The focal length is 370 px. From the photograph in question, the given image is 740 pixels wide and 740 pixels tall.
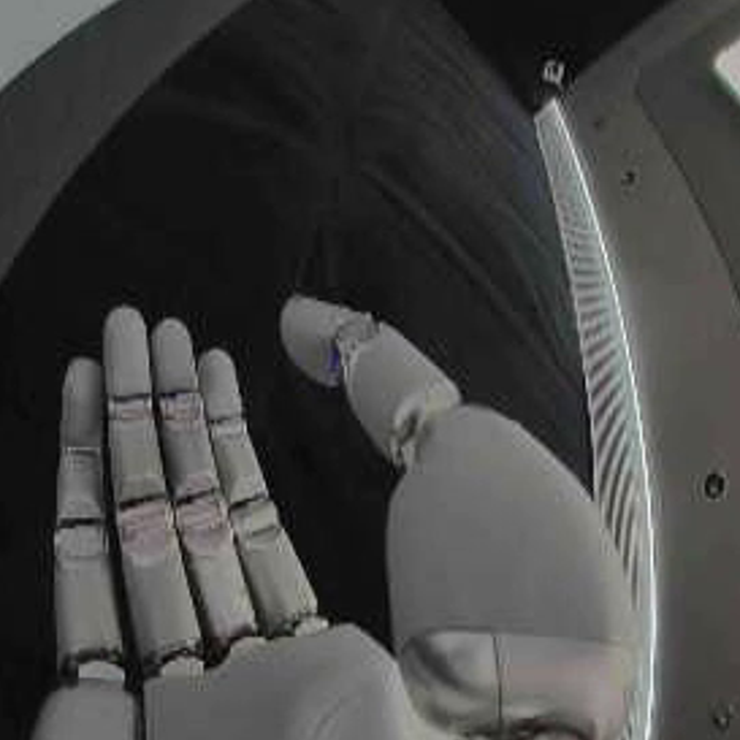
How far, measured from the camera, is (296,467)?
60.2 centimetres

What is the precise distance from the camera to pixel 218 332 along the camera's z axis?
58.5 centimetres

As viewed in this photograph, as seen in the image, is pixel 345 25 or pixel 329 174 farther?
pixel 345 25

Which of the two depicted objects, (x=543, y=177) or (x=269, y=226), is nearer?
(x=269, y=226)

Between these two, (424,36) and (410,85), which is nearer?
(410,85)

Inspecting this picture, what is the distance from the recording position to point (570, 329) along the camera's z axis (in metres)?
1.669

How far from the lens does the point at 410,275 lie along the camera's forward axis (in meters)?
0.966

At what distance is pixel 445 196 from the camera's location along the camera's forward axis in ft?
4.010

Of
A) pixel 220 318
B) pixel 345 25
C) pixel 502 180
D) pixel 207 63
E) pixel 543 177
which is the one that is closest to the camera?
pixel 220 318

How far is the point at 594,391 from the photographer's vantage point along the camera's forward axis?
5.127 feet

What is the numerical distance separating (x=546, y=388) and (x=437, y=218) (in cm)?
65.4

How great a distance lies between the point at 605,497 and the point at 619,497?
62mm

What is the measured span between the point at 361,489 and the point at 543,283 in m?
1.338

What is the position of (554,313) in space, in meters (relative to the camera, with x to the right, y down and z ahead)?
(0.856, -0.223, 1.577)

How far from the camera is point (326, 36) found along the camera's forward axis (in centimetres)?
110.5

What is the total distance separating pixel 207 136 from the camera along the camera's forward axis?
2.249 ft

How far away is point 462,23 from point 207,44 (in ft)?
7.404

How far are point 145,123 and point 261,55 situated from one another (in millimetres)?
439

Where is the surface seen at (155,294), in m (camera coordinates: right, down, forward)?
(-0.352, -0.109, 0.532)

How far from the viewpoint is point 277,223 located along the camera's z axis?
736mm

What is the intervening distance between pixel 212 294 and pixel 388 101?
3.163ft

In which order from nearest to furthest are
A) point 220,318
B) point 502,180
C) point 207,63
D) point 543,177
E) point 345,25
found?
point 220,318 → point 207,63 → point 345,25 → point 502,180 → point 543,177

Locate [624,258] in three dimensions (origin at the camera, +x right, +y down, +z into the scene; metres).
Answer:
(1.325, -0.485, 1.622)
